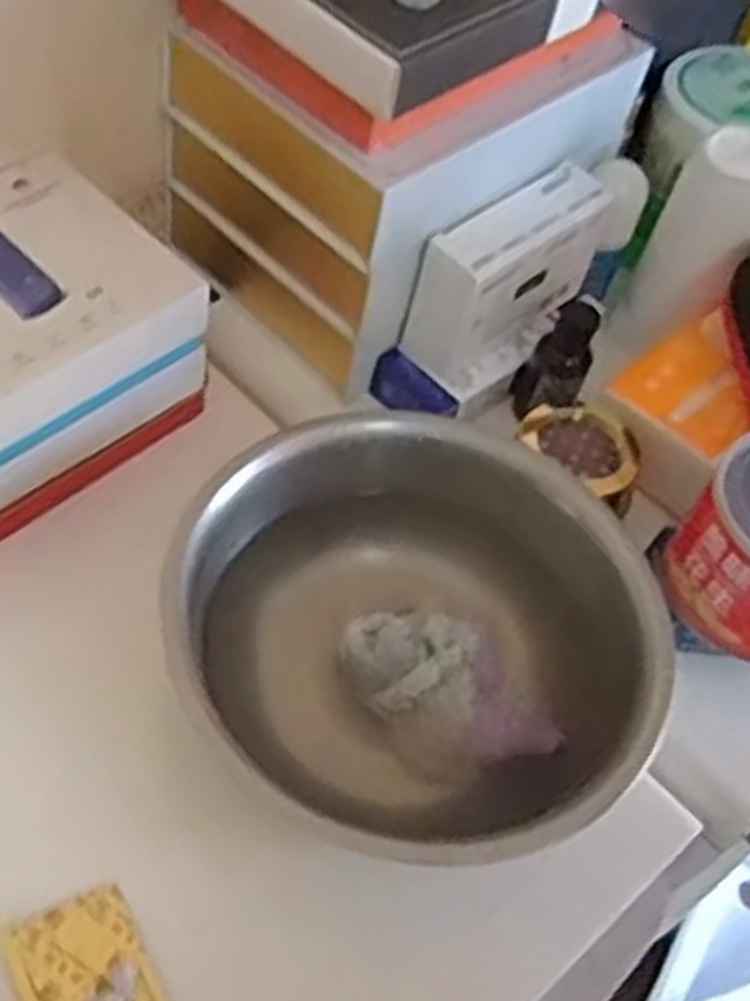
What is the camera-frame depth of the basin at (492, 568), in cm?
48.8
